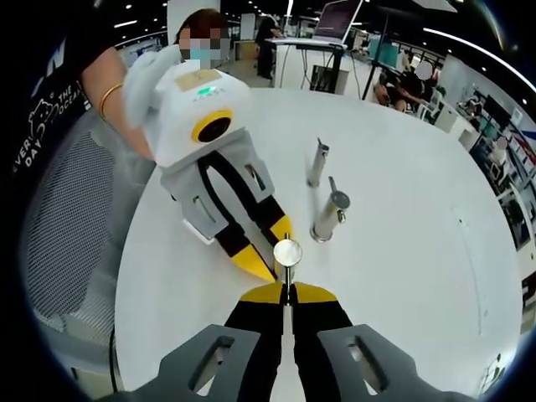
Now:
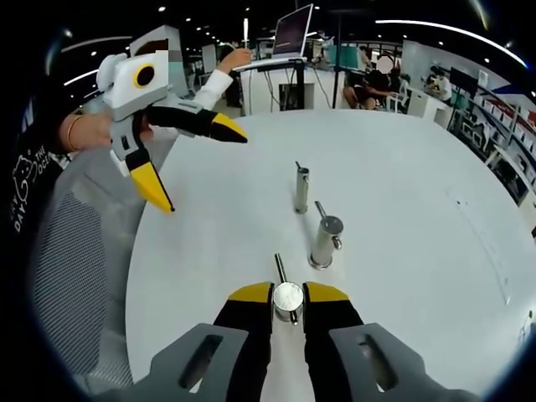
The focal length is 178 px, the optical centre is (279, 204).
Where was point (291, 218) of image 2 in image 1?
[302, 188]
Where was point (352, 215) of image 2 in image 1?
[359, 200]
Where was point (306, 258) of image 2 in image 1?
[309, 229]
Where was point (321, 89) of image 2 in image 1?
[354, 78]
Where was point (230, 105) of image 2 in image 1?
[260, 74]
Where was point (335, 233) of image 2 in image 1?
[341, 207]
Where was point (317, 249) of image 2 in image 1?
[320, 223]
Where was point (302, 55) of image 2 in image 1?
[343, 43]
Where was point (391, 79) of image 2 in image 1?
[425, 87]
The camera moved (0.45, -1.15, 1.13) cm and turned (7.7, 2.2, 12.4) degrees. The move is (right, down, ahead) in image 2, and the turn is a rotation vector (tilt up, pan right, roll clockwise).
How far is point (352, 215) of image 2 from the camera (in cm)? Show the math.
In image 1: (359, 200)
Lens distortion: too large to triangulate
Estimated depth ≈ 22.3 cm
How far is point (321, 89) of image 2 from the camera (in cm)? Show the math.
In image 1: (354, 78)
Lens distortion: too large to triangulate
Estimated depth ≈ 171.0 cm
